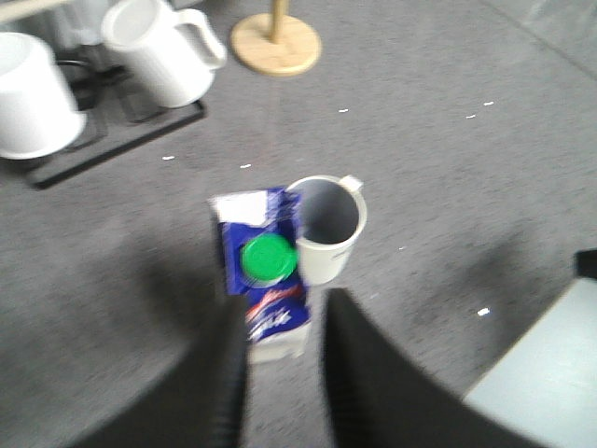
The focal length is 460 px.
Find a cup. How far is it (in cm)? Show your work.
Position in the image: (332, 203)
Endpoints: (323, 176), (338, 274)
Size in the image = √((338 − 323)² + (274 − 176)²) = 99 px
Actual size ≈ 10.7 cm
Depth = focal length × actual size ÷ size in the image = 460 × 10.7 ÷ 99 = 49.7 cm
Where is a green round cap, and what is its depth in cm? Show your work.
Position in the image: (268, 257)
Endpoints: (241, 257), (296, 257)
Size in the image = 296 − 241 = 55 px
Actual size ≈ 3.7 cm
Depth = focal length × actual size ÷ size in the image = 460 × 3.7 ÷ 55 = 30.9 cm
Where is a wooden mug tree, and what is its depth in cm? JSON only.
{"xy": [276, 44], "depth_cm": 70.2}
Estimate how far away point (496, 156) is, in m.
0.597
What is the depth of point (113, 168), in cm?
56.2
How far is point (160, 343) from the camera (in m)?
0.455
